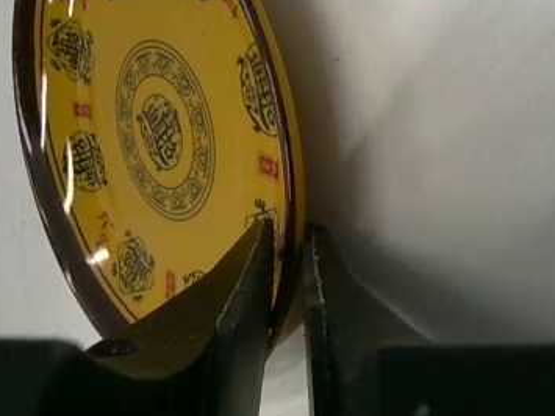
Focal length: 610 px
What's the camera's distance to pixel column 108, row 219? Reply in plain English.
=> From where the picture was taken, pixel column 108, row 219 is about 216 mm away.
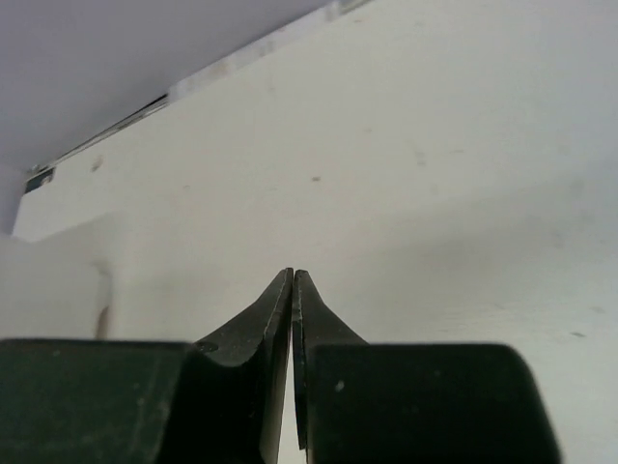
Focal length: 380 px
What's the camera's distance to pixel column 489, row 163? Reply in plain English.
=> From where the picture was taken, pixel column 489, row 163 is about 319 mm away.
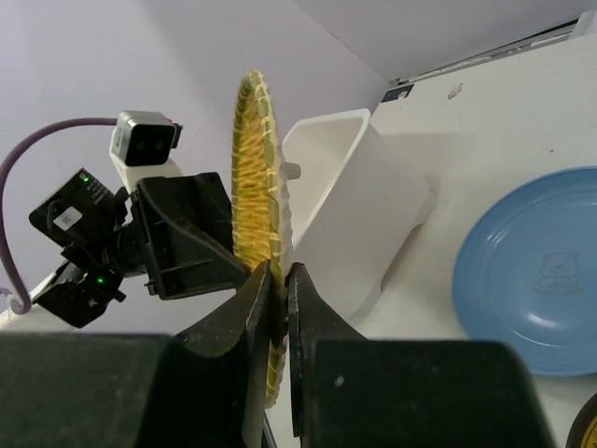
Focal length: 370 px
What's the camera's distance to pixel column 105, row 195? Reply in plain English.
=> From where the picture was taken, pixel column 105, row 195 is about 349 mm away.
